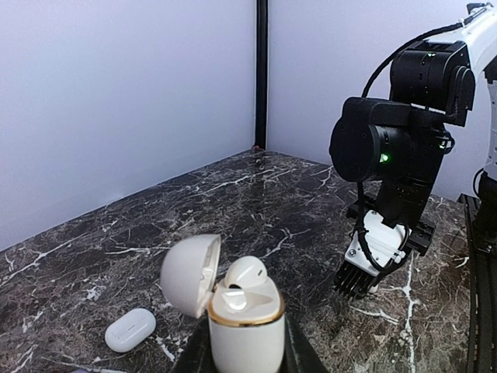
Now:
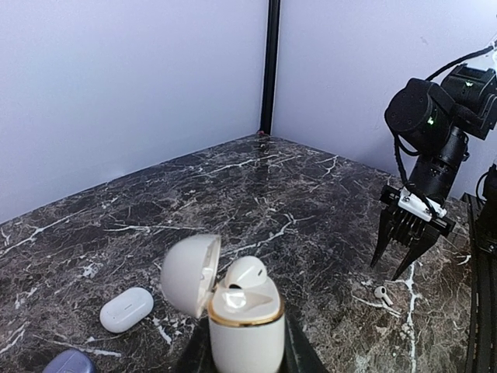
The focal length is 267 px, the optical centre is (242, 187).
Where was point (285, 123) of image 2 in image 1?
[279, 136]
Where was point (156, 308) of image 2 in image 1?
[159, 327]
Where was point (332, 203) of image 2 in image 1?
[328, 215]
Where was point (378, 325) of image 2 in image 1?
[376, 333]
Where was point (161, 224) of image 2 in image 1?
[160, 245]
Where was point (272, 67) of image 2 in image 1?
[264, 82]
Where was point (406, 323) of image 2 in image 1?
[404, 330]
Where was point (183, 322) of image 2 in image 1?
[185, 339]
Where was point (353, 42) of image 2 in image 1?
[342, 52]
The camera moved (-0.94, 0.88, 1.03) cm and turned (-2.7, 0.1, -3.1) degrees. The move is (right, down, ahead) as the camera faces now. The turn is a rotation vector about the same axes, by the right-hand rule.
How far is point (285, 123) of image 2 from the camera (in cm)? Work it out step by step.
Same point in image 1: (279, 136)
Lens distortion: small
Without the rotation = (279, 136) rotated by (2.7, -0.1, 3.1) degrees = (282, 125)
Parallax in x = 282 - 285 = -3 px, too small to triangulate
Depth ≈ 94.4 cm
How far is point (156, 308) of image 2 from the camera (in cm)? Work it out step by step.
Same point in image 1: (159, 327)
Lens distortion: too large to triangulate
Depth ≈ 27.6 cm
